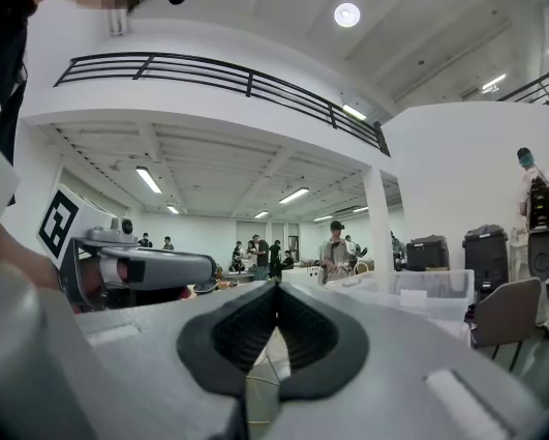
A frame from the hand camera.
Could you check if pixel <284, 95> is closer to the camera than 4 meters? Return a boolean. True
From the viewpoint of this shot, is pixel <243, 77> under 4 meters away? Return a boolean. True
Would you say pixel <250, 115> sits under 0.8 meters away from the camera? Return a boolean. False
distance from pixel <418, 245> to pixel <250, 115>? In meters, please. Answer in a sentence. Pixel <418, 245> and pixel <250, 115> are 2.82 meters apart.
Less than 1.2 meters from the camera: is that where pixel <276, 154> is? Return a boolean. False
